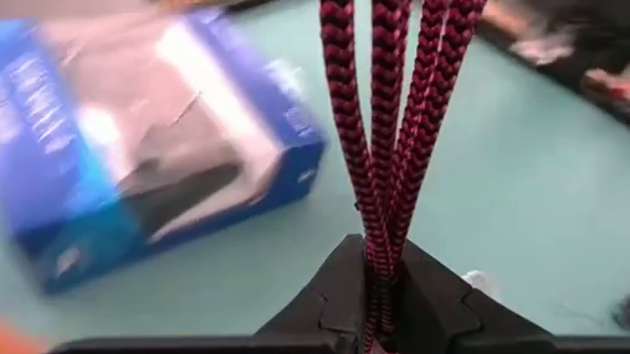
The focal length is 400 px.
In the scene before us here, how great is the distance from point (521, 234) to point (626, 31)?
10.96 inches

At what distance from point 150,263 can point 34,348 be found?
0.077m

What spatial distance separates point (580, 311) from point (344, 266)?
1.207 ft

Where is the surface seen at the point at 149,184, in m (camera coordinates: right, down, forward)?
(-0.103, 0.005, 0.258)

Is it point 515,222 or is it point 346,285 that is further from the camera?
point 515,222

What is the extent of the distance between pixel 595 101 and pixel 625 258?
0.283 meters

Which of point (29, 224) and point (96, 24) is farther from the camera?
point (96, 24)

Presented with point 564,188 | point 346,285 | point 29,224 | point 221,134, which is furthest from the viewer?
point 564,188

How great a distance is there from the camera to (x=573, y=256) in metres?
0.393

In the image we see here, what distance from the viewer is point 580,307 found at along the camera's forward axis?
1.147ft

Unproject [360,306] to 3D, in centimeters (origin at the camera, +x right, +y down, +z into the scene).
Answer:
(0.8, 2.2, 6.6)

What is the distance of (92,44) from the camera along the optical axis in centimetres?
34.3

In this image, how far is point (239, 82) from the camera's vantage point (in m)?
0.339

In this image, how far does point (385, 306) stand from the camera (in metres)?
0.087

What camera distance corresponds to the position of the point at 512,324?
0.193 ft

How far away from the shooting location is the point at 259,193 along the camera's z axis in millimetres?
309

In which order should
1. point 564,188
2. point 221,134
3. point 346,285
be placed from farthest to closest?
point 564,188 → point 221,134 → point 346,285

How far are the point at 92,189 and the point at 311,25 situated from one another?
39.9 cm

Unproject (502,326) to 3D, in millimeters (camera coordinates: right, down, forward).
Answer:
(28, 23, 58)

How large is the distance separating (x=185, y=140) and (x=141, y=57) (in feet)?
0.346

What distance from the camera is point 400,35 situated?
0.224 feet

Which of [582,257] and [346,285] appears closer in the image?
[346,285]

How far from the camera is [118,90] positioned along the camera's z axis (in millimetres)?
312
